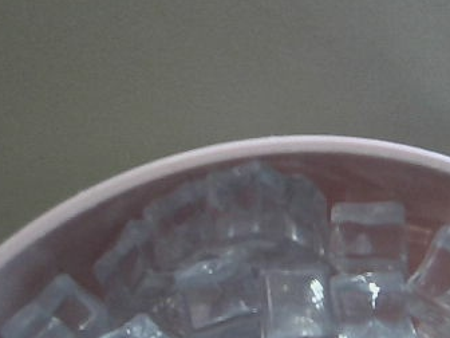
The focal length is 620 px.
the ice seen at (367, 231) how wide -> Roughly 2.3cm
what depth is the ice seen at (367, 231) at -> Roughly 18.0cm
